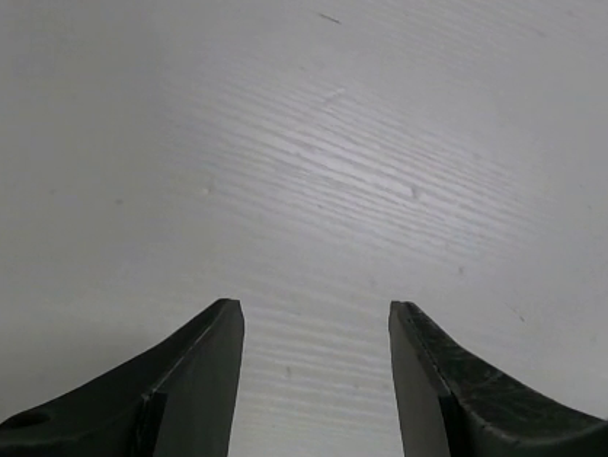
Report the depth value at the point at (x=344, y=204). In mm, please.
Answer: 239
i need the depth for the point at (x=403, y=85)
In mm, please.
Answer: 250
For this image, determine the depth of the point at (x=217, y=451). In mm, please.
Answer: 122
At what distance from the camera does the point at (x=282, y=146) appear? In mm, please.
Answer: 233
